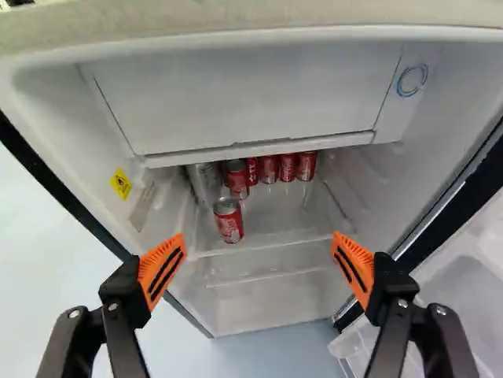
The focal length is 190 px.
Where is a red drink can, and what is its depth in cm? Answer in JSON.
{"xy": [268, 163], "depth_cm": 52.9}
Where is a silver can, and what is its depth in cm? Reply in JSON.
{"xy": [205, 177], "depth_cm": 44.2}
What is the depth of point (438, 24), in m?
0.123
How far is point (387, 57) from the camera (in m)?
0.201
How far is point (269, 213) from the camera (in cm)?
70.6
